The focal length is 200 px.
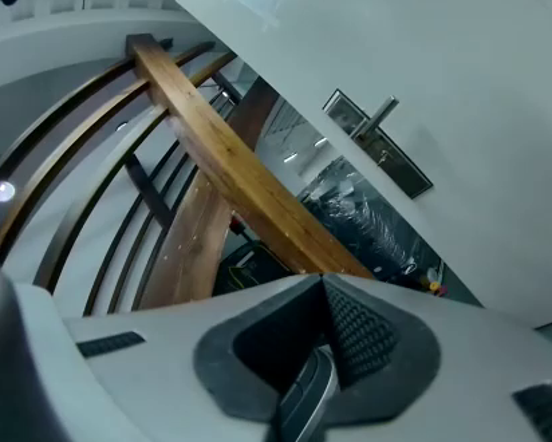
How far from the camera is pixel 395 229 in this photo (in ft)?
3.768

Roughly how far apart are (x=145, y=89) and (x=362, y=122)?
1.017m

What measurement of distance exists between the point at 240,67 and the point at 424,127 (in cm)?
392.8

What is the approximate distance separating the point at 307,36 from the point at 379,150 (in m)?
0.350

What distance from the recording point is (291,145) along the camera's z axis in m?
3.626

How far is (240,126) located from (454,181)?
3.394 feet

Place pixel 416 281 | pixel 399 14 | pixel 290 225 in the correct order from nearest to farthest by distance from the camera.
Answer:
pixel 399 14, pixel 290 225, pixel 416 281

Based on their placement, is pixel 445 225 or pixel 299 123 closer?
pixel 445 225

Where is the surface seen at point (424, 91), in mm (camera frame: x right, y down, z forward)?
(300, -261, 289)

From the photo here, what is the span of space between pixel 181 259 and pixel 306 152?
3.326 m

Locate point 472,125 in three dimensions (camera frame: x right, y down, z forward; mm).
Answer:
(398, -182, 261)

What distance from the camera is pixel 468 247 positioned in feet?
1.379

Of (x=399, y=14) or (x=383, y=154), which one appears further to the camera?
(x=383, y=154)

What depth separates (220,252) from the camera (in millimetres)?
755

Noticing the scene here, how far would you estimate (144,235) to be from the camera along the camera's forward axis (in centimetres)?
190.5

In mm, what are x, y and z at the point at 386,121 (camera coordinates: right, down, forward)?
(252, -228, 383)

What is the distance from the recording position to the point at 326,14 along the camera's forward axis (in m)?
0.307

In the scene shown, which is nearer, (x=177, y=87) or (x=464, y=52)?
(x=464, y=52)

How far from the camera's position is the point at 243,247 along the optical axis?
1.337m

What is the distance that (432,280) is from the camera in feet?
3.490

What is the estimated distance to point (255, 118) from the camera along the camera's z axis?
1145 millimetres

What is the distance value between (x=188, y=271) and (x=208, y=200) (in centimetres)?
28.3

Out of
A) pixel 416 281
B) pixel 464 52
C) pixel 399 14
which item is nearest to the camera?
pixel 464 52
